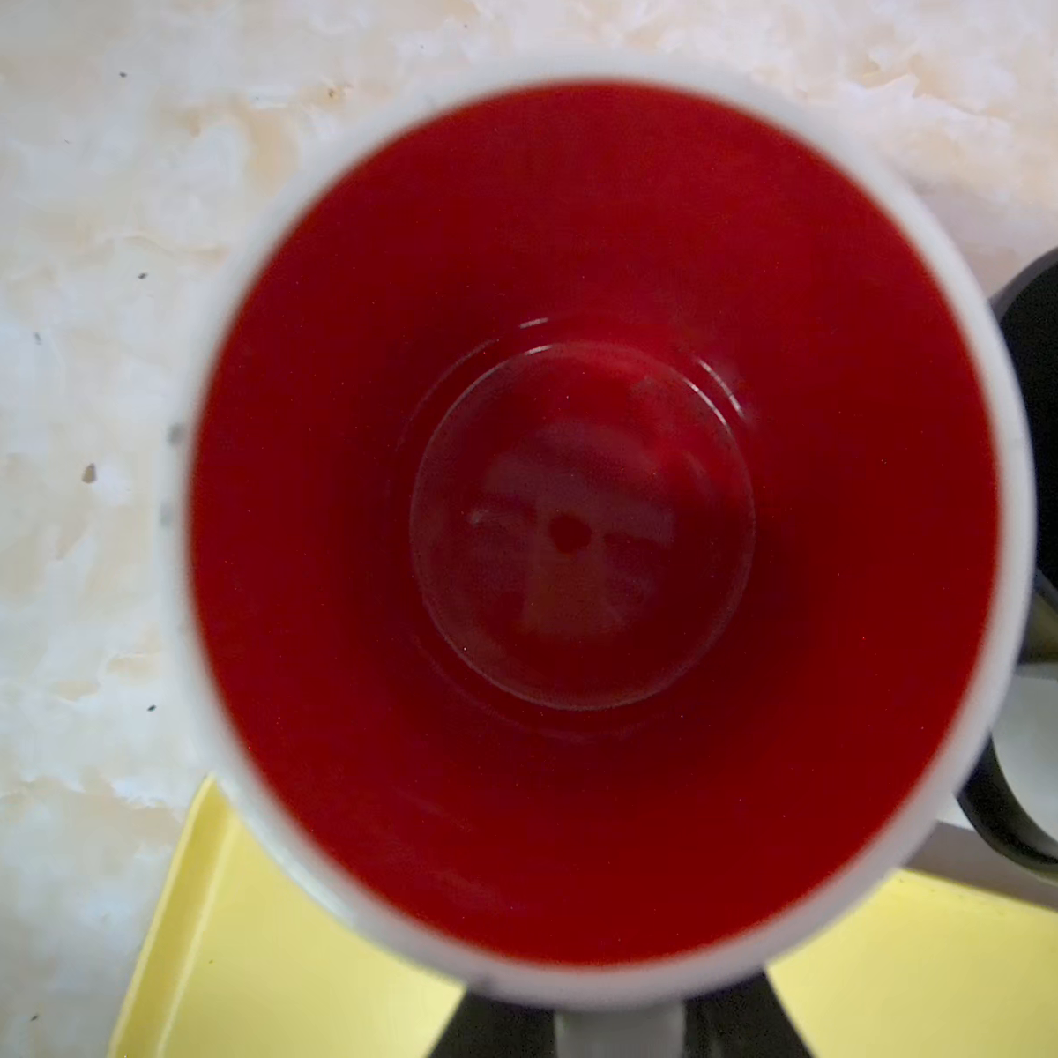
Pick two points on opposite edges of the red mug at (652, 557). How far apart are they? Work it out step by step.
Physical span ≈ 8.2 cm
Endpoints: (205, 329), (988, 729)
Apparent span = √((988 − 205)² + (729 − 329)²) = 879 px
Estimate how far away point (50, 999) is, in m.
0.17
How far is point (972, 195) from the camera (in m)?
0.23
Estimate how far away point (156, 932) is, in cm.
16.4
